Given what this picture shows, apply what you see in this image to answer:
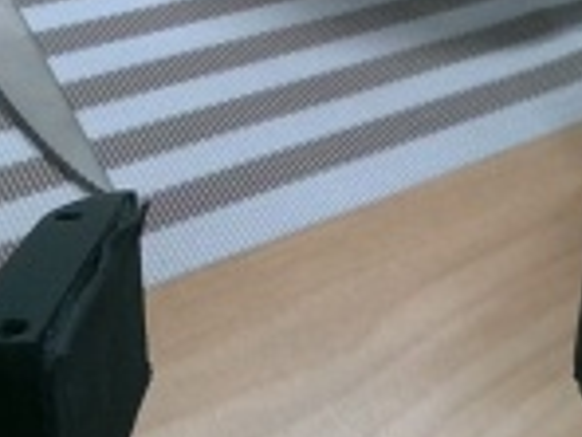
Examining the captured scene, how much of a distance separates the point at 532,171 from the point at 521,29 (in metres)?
0.068

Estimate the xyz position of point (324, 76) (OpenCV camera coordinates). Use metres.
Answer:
(0.010, -0.042, 0.258)

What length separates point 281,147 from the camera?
236mm

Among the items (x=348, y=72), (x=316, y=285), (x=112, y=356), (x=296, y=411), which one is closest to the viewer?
(x=112, y=356)

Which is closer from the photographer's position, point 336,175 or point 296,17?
point 336,175

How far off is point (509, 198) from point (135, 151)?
0.103m

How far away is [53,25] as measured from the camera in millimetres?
253

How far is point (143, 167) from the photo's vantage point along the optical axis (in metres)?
0.224

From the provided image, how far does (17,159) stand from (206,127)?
0.050 m

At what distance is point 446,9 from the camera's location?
0.291 meters

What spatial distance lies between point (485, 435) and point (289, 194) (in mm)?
79

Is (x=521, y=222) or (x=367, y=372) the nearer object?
(x=367, y=372)

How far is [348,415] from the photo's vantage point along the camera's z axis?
0.611ft

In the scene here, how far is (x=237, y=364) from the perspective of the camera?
0.190m

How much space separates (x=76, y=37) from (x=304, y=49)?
0.067 meters

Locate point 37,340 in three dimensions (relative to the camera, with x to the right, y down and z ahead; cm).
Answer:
(-2.2, 1.1, 7.4)

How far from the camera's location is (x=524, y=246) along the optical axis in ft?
0.746

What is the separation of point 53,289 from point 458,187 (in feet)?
0.560

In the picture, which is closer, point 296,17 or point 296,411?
point 296,411

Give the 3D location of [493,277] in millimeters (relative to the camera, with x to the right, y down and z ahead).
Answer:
(52, 15, 219)

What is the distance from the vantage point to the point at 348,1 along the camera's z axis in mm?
285

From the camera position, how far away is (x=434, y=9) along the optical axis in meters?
0.290

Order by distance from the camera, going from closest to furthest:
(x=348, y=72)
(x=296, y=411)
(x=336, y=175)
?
(x=296, y=411)
(x=336, y=175)
(x=348, y=72)
